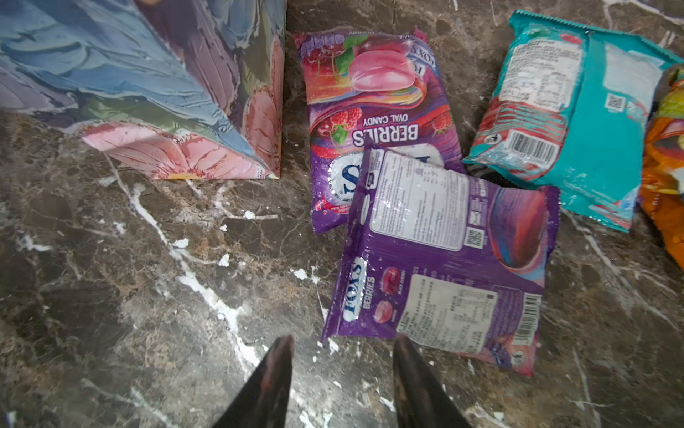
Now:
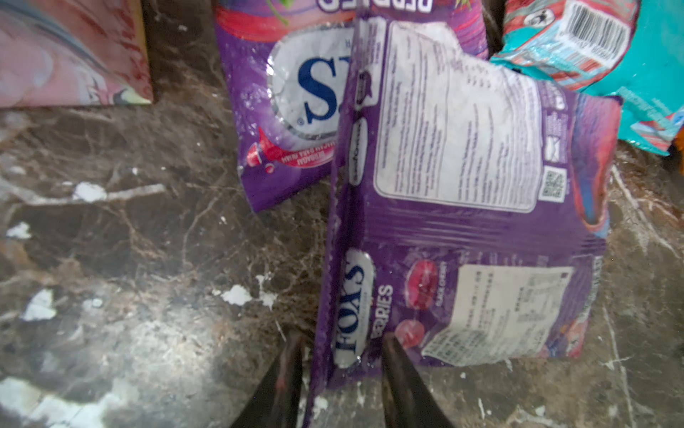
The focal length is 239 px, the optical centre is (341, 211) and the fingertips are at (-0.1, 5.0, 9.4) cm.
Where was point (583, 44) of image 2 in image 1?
[523, 155]
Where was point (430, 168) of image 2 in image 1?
[399, 221]
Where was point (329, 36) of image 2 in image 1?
[357, 156]
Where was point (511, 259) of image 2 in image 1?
[446, 276]
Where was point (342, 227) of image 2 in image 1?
[353, 244]
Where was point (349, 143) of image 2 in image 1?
[361, 205]
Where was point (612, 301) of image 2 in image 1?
[584, 348]
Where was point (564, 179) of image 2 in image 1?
[482, 235]
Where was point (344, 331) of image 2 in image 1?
[349, 299]
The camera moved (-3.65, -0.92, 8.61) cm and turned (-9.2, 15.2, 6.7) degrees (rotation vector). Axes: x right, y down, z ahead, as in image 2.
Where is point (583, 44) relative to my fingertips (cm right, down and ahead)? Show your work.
Same point in image 1: (523, 155)
Lens distortion: small
Corrected for the turn = (523, 155) rotated by (9.2, -15.2, -6.7) degrees = (436, 108)
Parallax in x = 436 - 583 = -147 px
Pixels from centre = 436 - 341 = 95 px
Depth = (focal length · move right - pixels from centre · move ahead) / parallax = (239 · (-3.65) - 95 · 8.61) / (-147) = (-872.35 - 817.95) / (-147) = -1690.3 / (-147) = 11.5 cm
Right of the camera ≈ 11.6 cm
Down from the camera ≈ -7.6 cm
Offset = (right, down, depth) - fingertips = (11.6, -7.6, 11.5) - (-0.1, 5.0, 9.4) = (11.7, -12.6, 2.1) cm
If I closed now, would that point be between the fingertips? no
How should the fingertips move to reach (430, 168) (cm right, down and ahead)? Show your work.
Same point in image 1: (399, 221)
Lens distortion: small
Corrected for the turn = (399, 221) rotated by (9.2, -15.2, -6.7) degrees = (333, 180)
Parallax in x = 333 - 430 = -97 px
Pixels from centre = 333 - 341 = -8 px
Depth = (focal length · move right - pixels from centre · move ahead) / parallax = (239 · (-3.65) - (-8) · 8.61) / (-97) = (-872.35 - (-68.88)) / (-97) = -803.47 / (-97) = 8.3 cm
Right of the camera = (x - centre x) · depth / focal length = (430 - 341) · 8.3 / 239 = 3.1 cm
Down from the camera = (y - centre y) · depth / focal length = (168 - 211) · 8.3 / 239 = -1.5 cm
Offset = (right, down, depth) - fingertips = (3.1, -1.5, 8.3) - (-0.1, 5.0, 9.4) = (3.2, -6.5, -1.1) cm
If I closed now, would that point be between the fingertips? no
